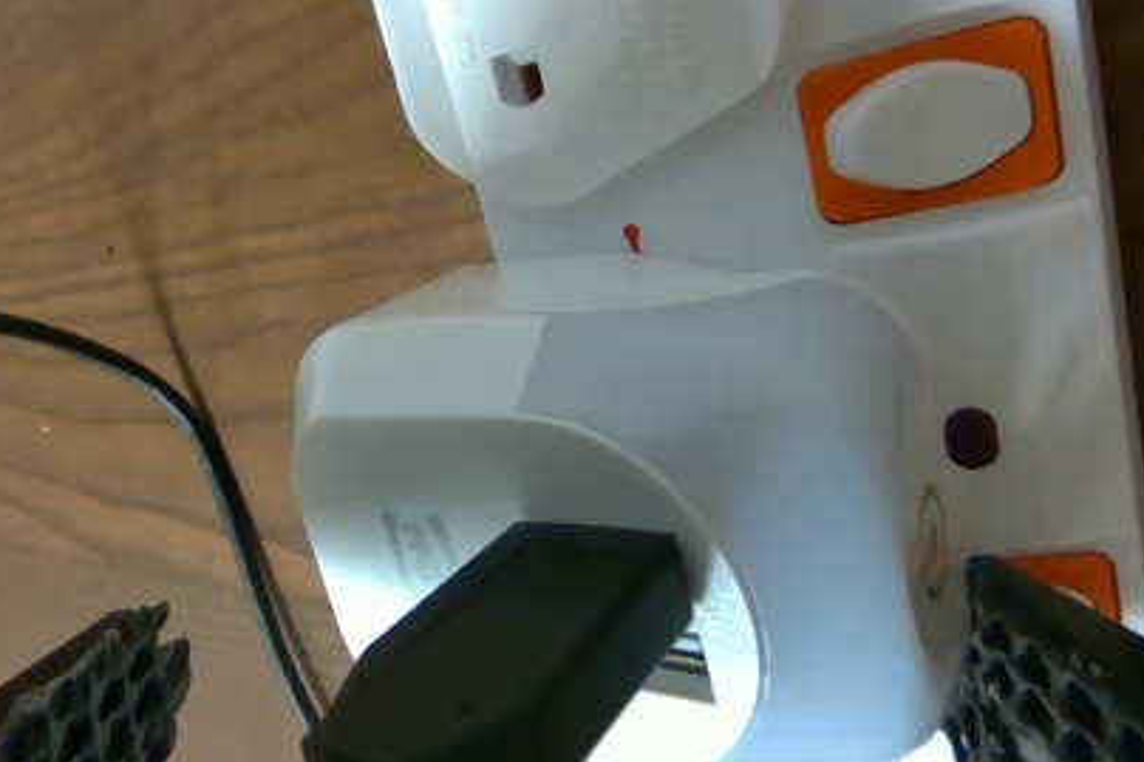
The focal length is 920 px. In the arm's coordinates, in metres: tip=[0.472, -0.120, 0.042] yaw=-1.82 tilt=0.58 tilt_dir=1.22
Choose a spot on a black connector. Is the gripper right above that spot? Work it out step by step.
Black connector: at (488, 692)
Going straight down, the gripper lands at: (724, 441)
Offset right in the picture ~ 0.015 m (measured parallel to the ground, though from here the point appears left of the landing spot)
Offset up in the picture ~ 0.023 m (measured parallel to the ground, though from here the point appears below the landing spot)
Picture right, in the arm's axes = (cos(yaw), sin(yaw)) = (cos(-1.82), sin(-1.82)) = (-0.247, -0.969)
Picture up, in the arm's axes = (-sin(yaw), cos(yaw)) = (0.969, -0.247)
Move = offset right * picture right + offset up * picture up = 0.015 * (-0.247, -0.969) + 0.023 * (0.969, -0.247) = (0.019, -0.020) m
Target = tip + move = (0.472, -0.120) + (0.019, -0.020) = (0.491, -0.140) m
Distance to move = sqrt(0.019**2 + (-0.020)**2) = 0.028 m
Lined up (within 0.02 m)? 0.028 >= 0.02, so no
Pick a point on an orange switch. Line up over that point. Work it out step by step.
Orange switch: at (910, 100)
Going straight down, the gripper lands at: (724, 441)
Offset right in the picture ~ 0.023 m
Offset up in the picture ~ 0.055 m
Picture right, in the arm's axes = (cos(yaw), sin(yaw)) = (cos(-1.82), sin(-1.82)) = (-0.247, -0.969)
Picture up, in the arm's axes = (-sin(yaw), cos(yaw)) = (0.969, -0.247)
Move = offset right * picture right + offset up * picture up = 0.023 * (-0.247, -0.969) + 0.055 * (0.969, -0.247) = (0.048, -0.036) m
Target = tip + move = (0.472, -0.120) + (0.048, -0.036) = (0.520, -0.156) m
Distance to move = sqrt(0.048**2 + (-0.036)**2) = 0.060 m
Lined up before moving (within 0.02 m)? 0.060 >= 0.02, so no
